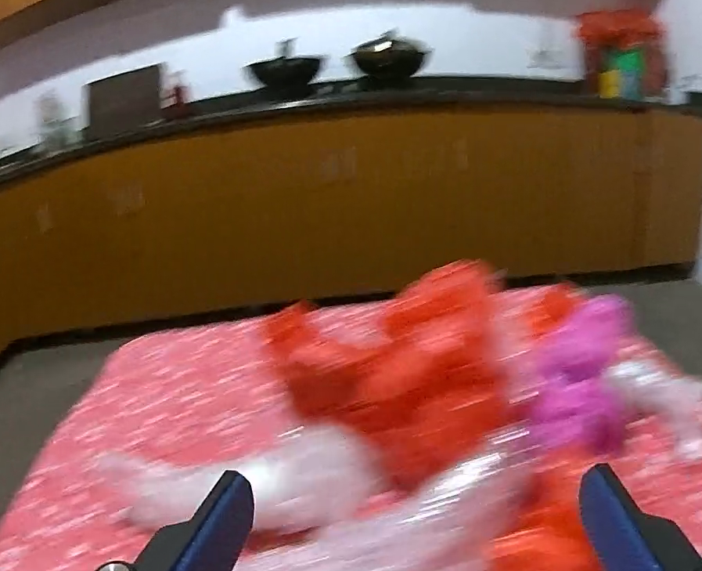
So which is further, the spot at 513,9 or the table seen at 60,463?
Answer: The spot at 513,9.
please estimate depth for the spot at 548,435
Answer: 0.218 m.
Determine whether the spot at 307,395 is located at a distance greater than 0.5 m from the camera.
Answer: No.
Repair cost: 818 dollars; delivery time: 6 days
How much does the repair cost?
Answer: 818 dollars
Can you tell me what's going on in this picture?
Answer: A blurry view past two gripper fingers shows crumpled plastic bags in red, white and purple on a pink patterned surface, with a long counter holding dark pans behind it.
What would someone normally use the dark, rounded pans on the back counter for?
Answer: Cooking food
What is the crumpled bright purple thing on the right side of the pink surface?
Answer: A plastic bag
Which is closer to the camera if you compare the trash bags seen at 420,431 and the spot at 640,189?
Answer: The trash bags seen at 420,431.
